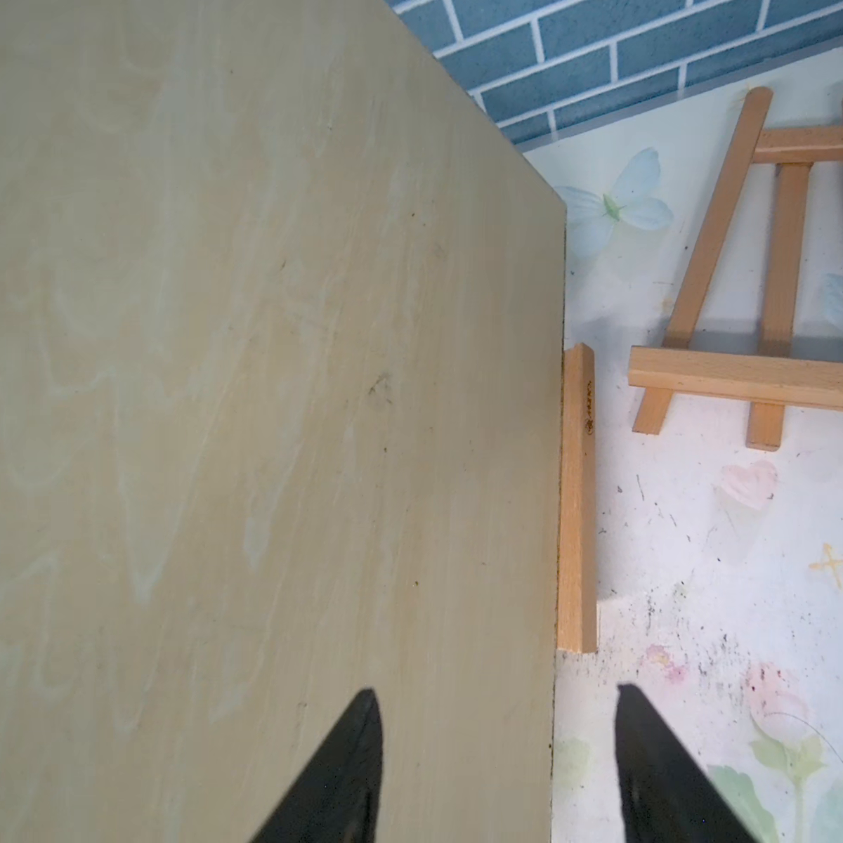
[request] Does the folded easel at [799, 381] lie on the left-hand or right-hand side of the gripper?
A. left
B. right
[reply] B.
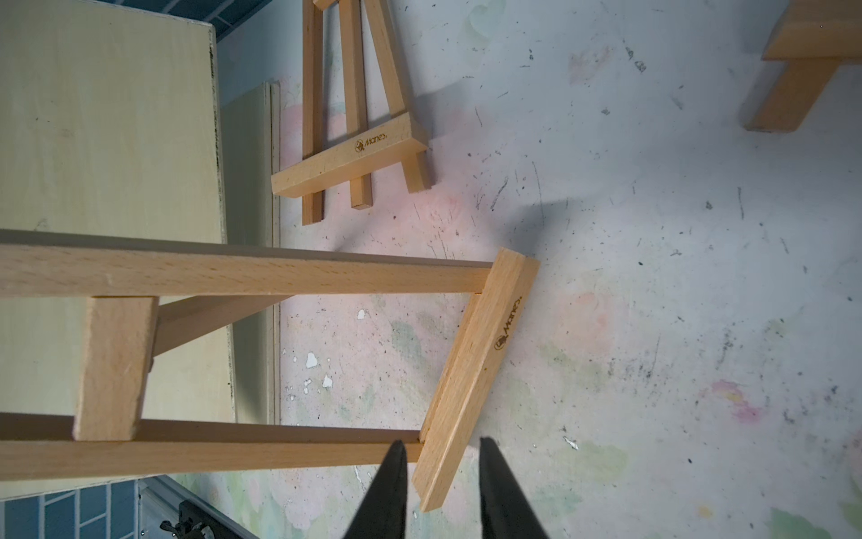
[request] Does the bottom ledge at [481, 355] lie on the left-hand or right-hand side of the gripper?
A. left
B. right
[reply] B.
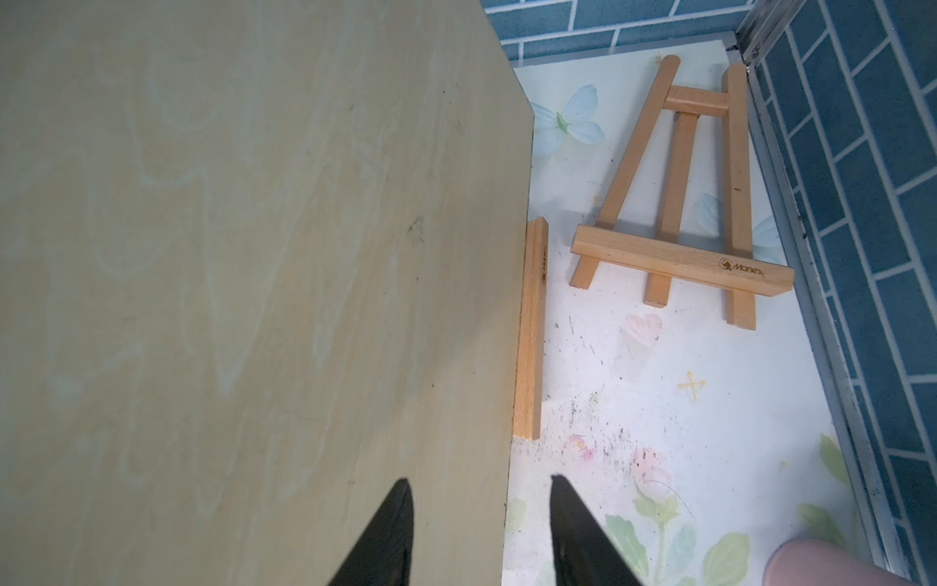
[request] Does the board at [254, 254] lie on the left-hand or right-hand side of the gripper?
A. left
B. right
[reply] A.
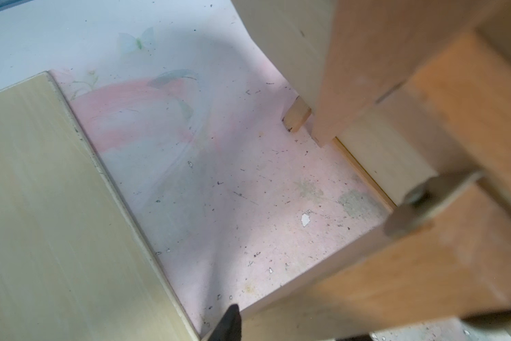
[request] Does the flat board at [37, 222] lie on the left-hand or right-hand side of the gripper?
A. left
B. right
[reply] A.
